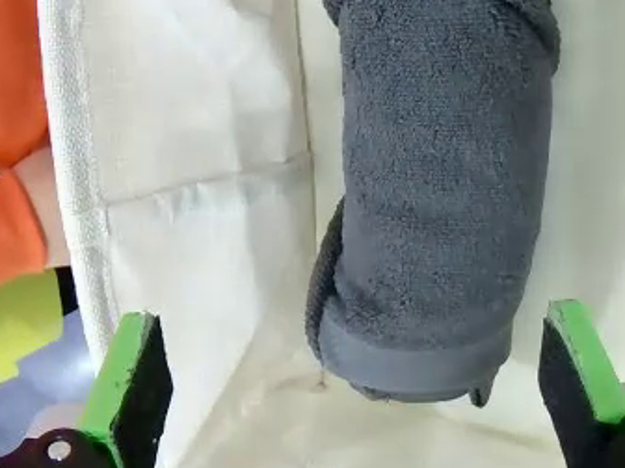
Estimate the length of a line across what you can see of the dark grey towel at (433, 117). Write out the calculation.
True size: about 6.8 cm
Endpoints: (345, 113), (552, 123)
Apparent size = sqrt((552 - 345)^2 + (123 - 113)^2) = 207 px
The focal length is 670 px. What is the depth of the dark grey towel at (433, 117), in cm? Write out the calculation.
Depth = focal length * true size / apparent size = 670 * 6.8 / 207 = 22.0 cm
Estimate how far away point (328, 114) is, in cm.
31.3
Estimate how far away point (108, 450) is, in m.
0.102
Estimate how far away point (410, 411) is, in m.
0.320
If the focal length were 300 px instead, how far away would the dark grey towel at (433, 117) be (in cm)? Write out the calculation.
Depth = focal length * true size / apparent size = 300 * 6.8 / 207 = 9.9 cm
